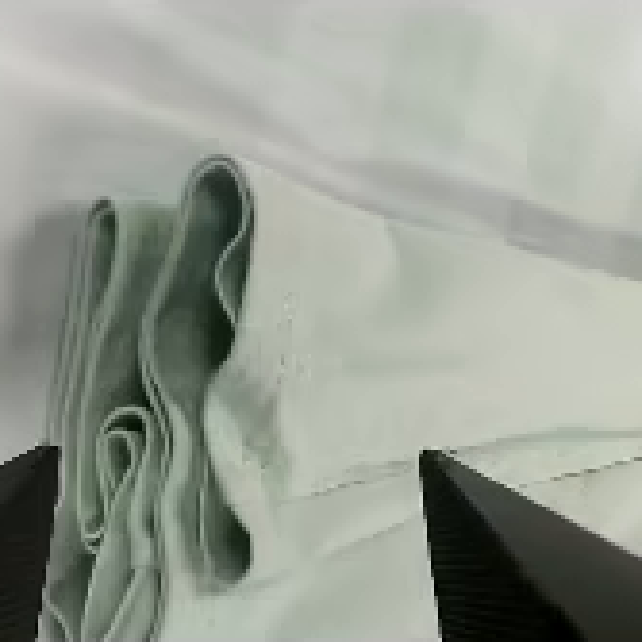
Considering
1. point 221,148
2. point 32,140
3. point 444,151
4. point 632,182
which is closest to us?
point 32,140

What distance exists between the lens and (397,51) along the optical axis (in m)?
0.260

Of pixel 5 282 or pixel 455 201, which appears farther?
pixel 455 201

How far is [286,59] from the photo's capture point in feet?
0.759

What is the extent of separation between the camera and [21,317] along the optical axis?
0.638ft

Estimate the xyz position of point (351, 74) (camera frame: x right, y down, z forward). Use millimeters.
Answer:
(8, -66, 249)

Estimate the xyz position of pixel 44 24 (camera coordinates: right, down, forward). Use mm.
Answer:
(-56, -60, 183)

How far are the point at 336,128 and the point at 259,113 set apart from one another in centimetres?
2.8

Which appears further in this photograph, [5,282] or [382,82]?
[382,82]

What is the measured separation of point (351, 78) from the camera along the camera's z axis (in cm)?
24.9

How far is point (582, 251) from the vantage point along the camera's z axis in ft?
1.179

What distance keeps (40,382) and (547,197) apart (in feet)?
0.662

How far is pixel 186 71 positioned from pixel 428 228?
0.334 ft

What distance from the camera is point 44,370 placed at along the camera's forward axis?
20.1 centimetres

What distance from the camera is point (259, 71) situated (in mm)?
226

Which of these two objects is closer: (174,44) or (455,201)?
(174,44)

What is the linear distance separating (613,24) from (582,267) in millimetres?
88

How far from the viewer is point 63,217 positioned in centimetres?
19.6

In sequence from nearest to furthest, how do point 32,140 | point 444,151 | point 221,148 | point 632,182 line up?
point 32,140, point 221,148, point 444,151, point 632,182

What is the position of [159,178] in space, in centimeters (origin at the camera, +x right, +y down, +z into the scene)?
(-3.7, -3.3, 21.2)

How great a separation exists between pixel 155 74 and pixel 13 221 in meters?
0.047

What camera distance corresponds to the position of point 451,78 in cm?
27.9

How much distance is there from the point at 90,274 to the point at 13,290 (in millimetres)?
17
